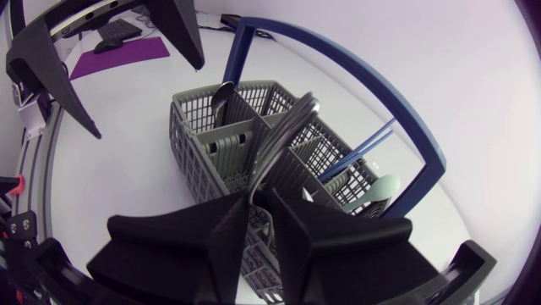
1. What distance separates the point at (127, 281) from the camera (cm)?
2.6 cm
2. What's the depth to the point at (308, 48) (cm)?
76.9 cm
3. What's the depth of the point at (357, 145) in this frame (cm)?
42.6 cm
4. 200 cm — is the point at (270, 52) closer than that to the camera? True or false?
true
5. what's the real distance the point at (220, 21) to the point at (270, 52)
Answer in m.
0.536 m
